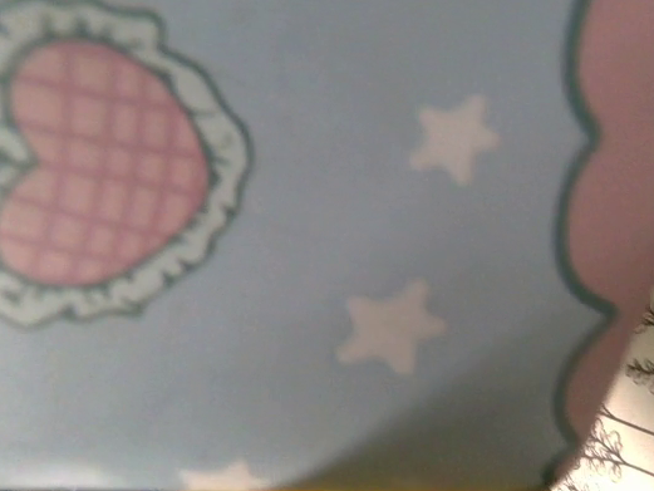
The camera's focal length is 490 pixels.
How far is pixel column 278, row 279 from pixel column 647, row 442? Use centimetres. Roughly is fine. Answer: 8 centimetres
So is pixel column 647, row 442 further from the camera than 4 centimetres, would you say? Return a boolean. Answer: true
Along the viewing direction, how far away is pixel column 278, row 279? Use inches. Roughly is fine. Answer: 2 inches
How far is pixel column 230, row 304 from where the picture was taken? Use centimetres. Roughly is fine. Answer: 6 centimetres
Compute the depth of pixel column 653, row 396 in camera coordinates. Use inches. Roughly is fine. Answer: 3 inches
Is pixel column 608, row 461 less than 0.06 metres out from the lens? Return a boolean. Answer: false
